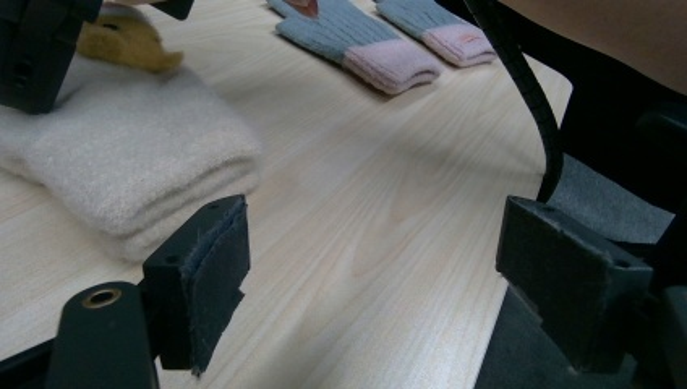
* **farther-by the spot at pixel <417, 17> vs the grey gloves located at <357, 41>:** 77 millimetres
* **the spot at pixel <370, 289> distance from lens:** 163 millimetres
* **straight-line distance the spot at pixel <417, 17> to the grey gloves located at <357, 41>:** 117 millimetres
* **the spot at pixel <192, 193>–the spot at pixel <370, 289> distance:** 89 millimetres
* **the spot at pixel <75, 114> depth value:** 143 millimetres
* **the spot at pixel <192, 193> depth from viewpoint:** 148 millimetres
